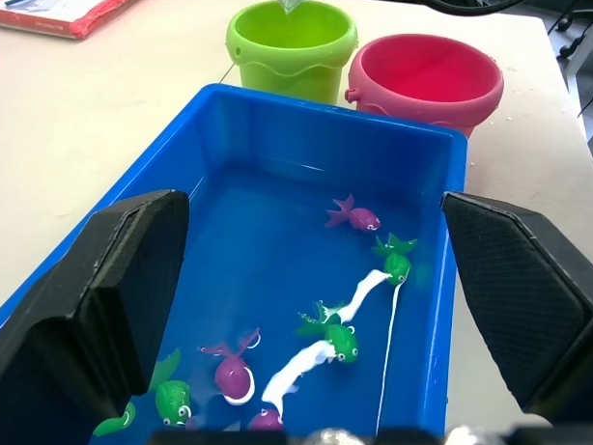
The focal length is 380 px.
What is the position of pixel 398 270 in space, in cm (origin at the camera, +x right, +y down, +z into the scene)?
(6.5, 3.1, 24.5)

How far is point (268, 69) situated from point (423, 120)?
0.134 m

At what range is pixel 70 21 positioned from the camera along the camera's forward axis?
0.503m

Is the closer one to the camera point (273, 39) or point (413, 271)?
point (413, 271)

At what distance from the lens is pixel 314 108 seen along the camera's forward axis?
0.272 metres

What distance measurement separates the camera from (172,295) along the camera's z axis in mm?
85

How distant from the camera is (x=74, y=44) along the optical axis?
509mm

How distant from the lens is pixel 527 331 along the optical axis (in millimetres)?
68

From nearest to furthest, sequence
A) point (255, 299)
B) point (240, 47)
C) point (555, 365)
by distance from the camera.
point (555, 365)
point (255, 299)
point (240, 47)

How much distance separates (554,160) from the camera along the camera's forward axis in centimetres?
35.8

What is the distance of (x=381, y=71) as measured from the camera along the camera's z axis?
1.056 ft

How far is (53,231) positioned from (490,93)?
13.67 inches

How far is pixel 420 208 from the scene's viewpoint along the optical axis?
278mm

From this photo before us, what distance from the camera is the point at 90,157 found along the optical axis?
0.360 metres

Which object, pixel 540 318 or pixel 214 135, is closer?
pixel 540 318

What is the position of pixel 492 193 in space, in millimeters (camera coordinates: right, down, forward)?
(168, -25, 325)

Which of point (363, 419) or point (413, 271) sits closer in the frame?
point (363, 419)

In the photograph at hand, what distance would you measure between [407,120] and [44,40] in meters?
0.531

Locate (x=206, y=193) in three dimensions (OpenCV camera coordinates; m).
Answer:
(-0.071, -0.023, 0.297)

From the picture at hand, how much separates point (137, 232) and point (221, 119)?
0.794ft

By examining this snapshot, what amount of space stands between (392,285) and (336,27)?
0.249 metres

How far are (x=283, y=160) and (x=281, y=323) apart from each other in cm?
13.3

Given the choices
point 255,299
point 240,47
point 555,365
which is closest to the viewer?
point 555,365
